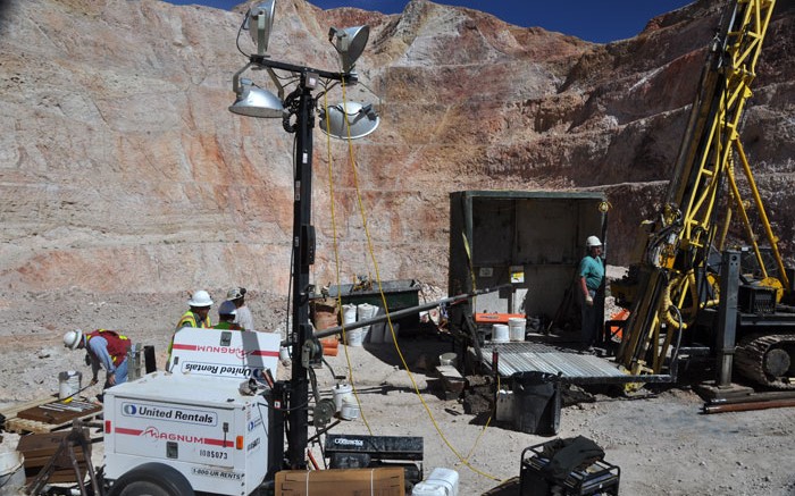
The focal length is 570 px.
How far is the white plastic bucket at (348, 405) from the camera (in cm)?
750.8
